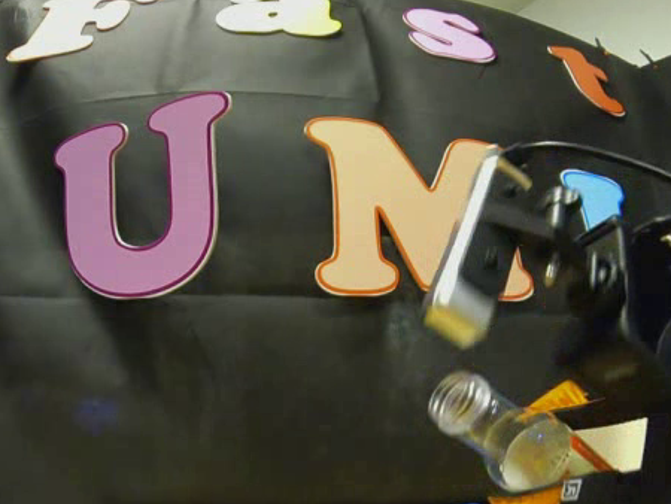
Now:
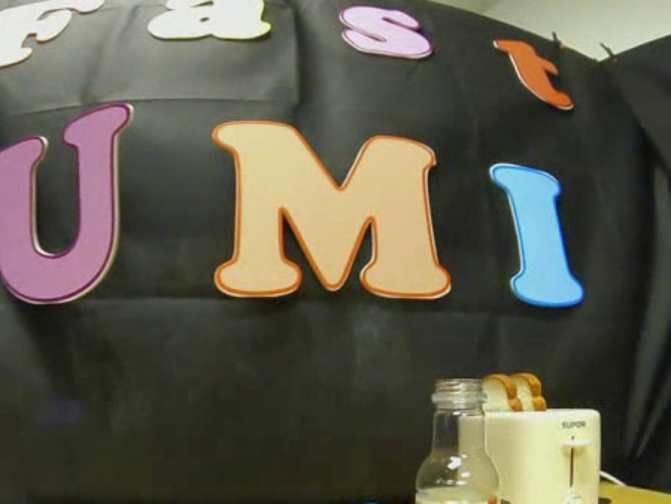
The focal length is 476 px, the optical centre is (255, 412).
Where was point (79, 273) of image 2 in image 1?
[170, 267]
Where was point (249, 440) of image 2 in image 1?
[345, 443]
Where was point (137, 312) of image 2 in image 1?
[228, 309]
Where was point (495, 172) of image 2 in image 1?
[566, 177]
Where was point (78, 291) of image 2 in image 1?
[168, 286]
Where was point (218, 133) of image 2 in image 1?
[310, 128]
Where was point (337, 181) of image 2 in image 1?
[427, 181]
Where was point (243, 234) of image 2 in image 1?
[342, 232]
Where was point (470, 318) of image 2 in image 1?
[549, 321]
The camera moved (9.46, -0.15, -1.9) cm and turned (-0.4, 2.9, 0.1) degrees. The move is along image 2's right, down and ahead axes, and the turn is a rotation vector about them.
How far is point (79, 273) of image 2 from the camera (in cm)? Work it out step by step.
Match in image 1: (170, 267)
Lens distortion: too large to triangulate
Estimated depth ≈ 56.3 cm
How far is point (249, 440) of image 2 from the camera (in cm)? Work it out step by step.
Match in image 1: (345, 443)
Lens distortion: small
Without the rotation = (345, 443) rotated by (0.4, -2.9, -0.1) degrees = (320, 439)
Disparity in x = 320 - 249 = 71 px
Pixels from centre = 320 - 255 = 65 px
Depth = (focal length * move right - pixels from centre * move ahead) / disparity = (476 * 9.46 - 65 * (-1.9)) / 71 = (4502.96 - (-123.5)) / 71 = 4626.46 / 71 = 65.2 cm
